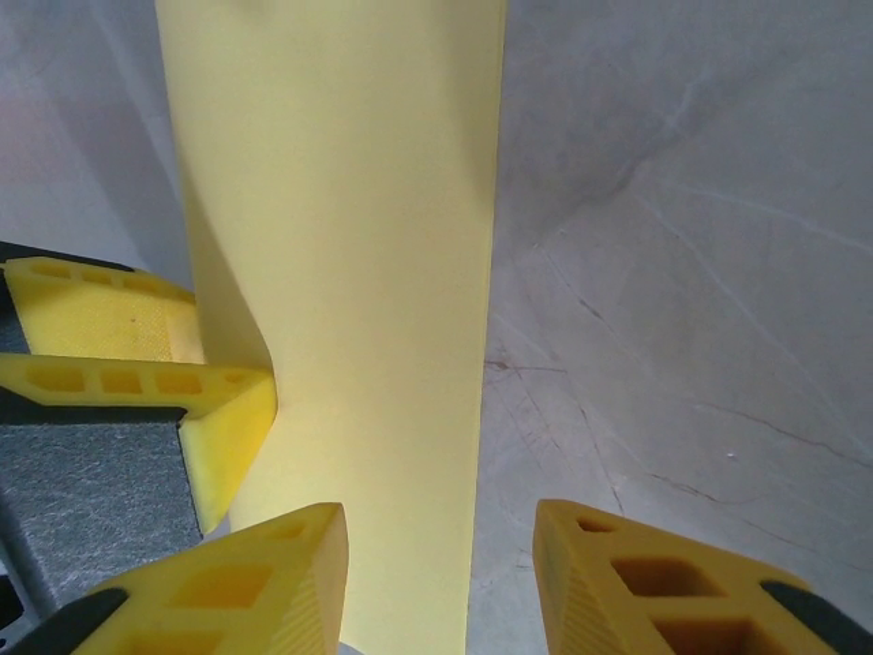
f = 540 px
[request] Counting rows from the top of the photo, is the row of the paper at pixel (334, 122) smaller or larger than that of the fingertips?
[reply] smaller
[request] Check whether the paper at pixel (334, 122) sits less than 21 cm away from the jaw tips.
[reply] yes
